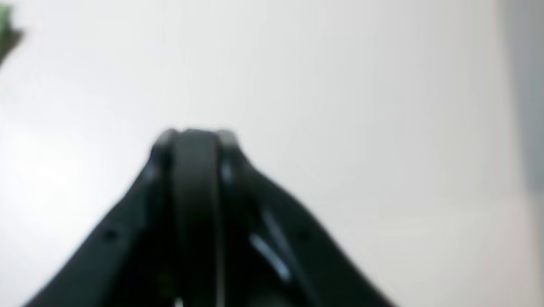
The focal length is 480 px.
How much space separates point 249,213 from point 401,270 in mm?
218

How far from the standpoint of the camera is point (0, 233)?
0.862 feet

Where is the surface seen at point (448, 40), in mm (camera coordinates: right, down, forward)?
(130, -83, 390)

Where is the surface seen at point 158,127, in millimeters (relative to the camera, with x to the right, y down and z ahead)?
(-76, -17, 315)

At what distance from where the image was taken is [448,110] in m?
0.35

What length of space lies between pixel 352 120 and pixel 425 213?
7.8cm

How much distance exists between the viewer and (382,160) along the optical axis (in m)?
0.33

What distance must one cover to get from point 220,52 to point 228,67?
0.01 meters

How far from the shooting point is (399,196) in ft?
1.03

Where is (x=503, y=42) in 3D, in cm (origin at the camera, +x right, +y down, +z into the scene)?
(17.2, -8.2, 39.6)

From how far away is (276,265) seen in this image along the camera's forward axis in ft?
0.26

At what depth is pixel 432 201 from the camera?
315 mm

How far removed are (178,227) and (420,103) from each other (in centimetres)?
29.4

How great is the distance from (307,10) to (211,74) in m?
0.10

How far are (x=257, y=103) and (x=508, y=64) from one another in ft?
0.63

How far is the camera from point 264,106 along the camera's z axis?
336 millimetres

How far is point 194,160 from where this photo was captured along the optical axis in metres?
0.10

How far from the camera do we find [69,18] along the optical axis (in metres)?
0.35
